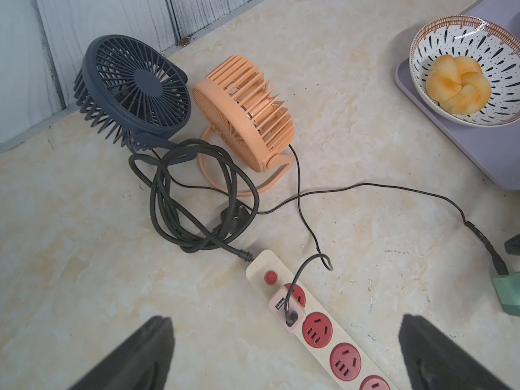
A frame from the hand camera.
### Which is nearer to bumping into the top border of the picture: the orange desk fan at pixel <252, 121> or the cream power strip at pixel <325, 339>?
the orange desk fan

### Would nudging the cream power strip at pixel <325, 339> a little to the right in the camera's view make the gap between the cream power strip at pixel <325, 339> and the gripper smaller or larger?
larger

